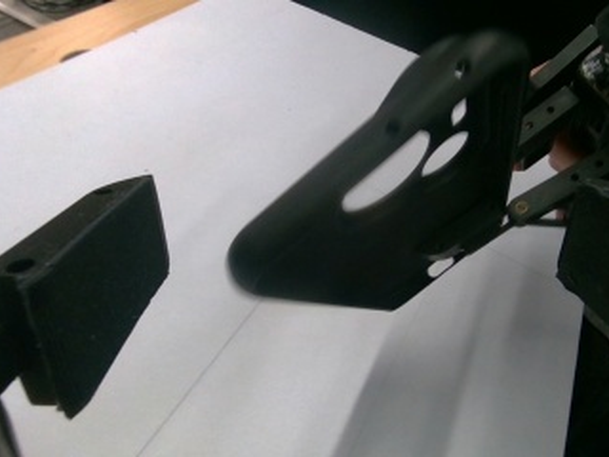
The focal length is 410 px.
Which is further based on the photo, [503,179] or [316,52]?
[316,52]

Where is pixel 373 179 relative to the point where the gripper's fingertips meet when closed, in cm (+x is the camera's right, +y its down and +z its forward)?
(4.7, -3.7, 24.7)

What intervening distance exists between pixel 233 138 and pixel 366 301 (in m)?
0.24

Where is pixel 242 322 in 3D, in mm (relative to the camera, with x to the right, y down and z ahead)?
(-38, 59, 261)

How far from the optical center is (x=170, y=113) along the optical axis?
381mm

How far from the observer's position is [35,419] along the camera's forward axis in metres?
0.22

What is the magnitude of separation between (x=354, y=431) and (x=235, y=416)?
6.6cm

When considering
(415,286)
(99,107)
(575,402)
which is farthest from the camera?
(99,107)

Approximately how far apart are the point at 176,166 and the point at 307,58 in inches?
8.62

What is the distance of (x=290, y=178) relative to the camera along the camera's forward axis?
0.35 metres

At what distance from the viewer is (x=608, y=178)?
0.510ft

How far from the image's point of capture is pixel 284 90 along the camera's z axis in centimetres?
42.2

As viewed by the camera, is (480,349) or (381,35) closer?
(480,349)

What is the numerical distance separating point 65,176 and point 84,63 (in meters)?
0.15

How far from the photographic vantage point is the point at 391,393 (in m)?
0.24

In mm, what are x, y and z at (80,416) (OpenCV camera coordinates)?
(-114, 96, 221)

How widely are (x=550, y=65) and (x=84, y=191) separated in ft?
1.01

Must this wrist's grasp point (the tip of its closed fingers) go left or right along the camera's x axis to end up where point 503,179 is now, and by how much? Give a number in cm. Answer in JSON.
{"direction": "right", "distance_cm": 6.4}

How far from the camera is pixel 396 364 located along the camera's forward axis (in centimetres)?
25.4

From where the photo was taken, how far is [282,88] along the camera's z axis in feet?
1.40

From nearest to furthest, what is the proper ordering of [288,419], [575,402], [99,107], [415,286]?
[415,286] < [288,419] < [575,402] < [99,107]

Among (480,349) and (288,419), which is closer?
(288,419)

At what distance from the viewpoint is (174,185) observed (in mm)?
327

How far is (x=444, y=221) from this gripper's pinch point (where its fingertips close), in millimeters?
72

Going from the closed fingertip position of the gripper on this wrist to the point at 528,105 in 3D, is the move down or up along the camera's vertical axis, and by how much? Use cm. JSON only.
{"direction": "up", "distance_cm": 5.0}

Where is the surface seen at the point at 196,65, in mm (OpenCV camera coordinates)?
(-109, -167, 433)

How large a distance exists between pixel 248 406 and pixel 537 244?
260mm
